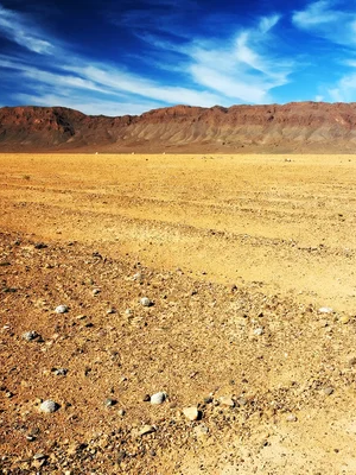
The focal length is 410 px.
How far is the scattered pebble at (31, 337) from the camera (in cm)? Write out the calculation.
Edge pixels: (21, 337), (41, 335)
Physical span: about 22.6 cm
Apparent span = sqrt((41 - 21)^2 + (337 - 335)^2) = 20 px
Distance from the camera = focal length * physical span / apparent span = 410 * 22.6 / 20 = 463.3 cm
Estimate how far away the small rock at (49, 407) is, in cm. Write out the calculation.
Edge pixels: (38, 406), (59, 406)
Physical span: about 18.6 cm
Apparent span = 59 - 38 = 21 px
Distance from the camera = focal length * physical span / apparent span = 410 * 18.6 / 21 = 363.1 cm
